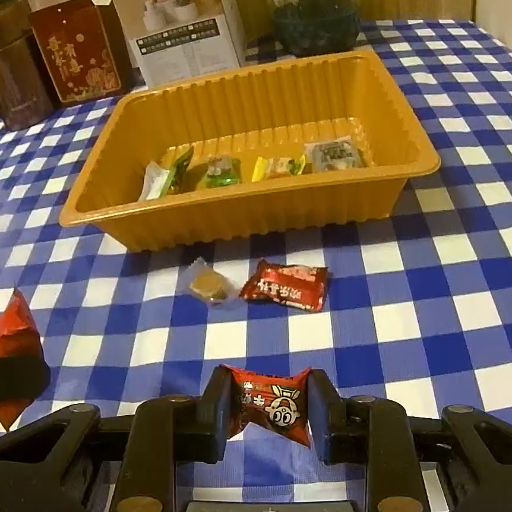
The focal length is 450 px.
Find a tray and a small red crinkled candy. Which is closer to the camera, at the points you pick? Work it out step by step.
Tray: pixel (265, 110), depth ≈ 43.5 cm
Small red crinkled candy: pixel (288, 284), depth ≈ 29.3 cm
Comparison: 29.3 < 43.5
Closer: small red crinkled candy
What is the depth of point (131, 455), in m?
0.070
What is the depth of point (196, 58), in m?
0.531
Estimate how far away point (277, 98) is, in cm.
42.8
